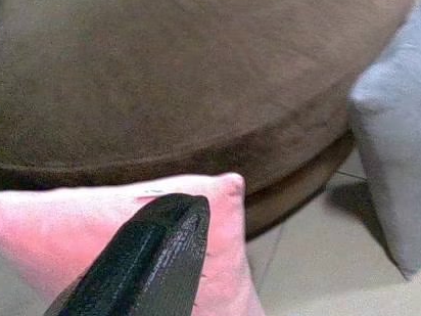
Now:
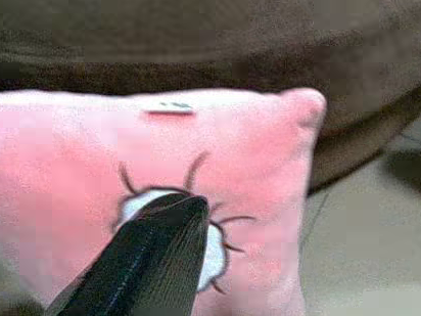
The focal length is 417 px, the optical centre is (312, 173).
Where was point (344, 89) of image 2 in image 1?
[271, 156]
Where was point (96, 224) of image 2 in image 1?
hidden
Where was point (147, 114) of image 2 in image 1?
[137, 198]
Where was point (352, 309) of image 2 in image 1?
[309, 315]
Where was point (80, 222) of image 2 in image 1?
hidden
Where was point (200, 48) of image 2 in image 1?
[166, 151]
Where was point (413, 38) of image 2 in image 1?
[311, 120]
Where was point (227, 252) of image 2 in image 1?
hidden
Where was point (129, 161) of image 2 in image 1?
hidden
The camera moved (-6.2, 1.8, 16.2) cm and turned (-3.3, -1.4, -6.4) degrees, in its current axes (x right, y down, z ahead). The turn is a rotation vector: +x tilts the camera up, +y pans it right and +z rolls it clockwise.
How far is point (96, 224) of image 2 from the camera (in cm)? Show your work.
Same point in image 1: hidden, so can't triangulate
Depth by eye ≈ 25.8 cm
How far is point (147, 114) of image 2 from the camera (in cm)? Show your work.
Same point in image 1: (137, 198)
Lens distortion: small
Without the rotation = (137, 198) rotated by (3.3, 1.4, 6.4) degrees = (149, 155)
Shift in y = 155 - 114 = 41 px
Pixels from centre = 155 - 173 = -18 px
Depth = (focal length * move down - pixels from centre * move ahead) / shift = (417 * 1.8 - (-18) * 16.2) / 41 = (750.6 - (-291.6)) / 41 = 1042.2 / 41 = 25.4 cm
